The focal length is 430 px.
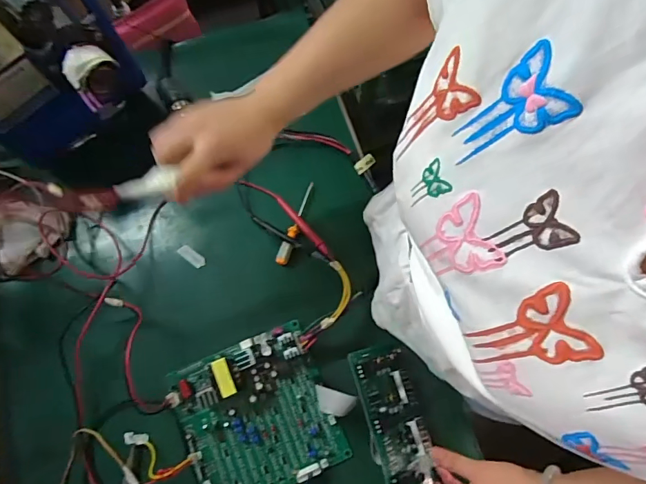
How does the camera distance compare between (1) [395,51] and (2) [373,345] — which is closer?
(1) [395,51]

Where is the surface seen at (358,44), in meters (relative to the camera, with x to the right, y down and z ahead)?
(0.034, -0.191, 0.418)

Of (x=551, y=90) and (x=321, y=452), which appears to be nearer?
(x=551, y=90)

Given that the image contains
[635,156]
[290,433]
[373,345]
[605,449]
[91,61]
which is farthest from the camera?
[373,345]

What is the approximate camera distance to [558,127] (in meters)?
0.203

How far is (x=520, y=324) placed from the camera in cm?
23.3

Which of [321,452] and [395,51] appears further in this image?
[321,452]

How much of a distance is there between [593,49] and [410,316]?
0.319 meters

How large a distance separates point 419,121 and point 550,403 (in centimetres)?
17.6

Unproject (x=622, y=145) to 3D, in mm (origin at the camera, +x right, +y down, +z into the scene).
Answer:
(128, -41, 183)

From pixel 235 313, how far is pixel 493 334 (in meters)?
0.402

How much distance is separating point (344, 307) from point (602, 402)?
1.129 ft

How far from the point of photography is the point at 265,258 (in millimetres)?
596

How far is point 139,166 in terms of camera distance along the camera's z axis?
0.700 m

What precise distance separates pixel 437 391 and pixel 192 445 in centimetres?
30.7

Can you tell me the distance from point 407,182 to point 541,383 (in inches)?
5.50

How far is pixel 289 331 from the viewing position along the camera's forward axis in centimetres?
55.7

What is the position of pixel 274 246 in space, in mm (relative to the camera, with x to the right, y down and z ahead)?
(-67, 6, 598)

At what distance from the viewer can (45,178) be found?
2.053 feet

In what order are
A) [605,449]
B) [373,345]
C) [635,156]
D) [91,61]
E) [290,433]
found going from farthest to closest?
[373,345] > [290,433] > [91,61] > [605,449] > [635,156]

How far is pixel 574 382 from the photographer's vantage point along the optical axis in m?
0.216

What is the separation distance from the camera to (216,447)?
520 mm

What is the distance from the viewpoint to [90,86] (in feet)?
1.592
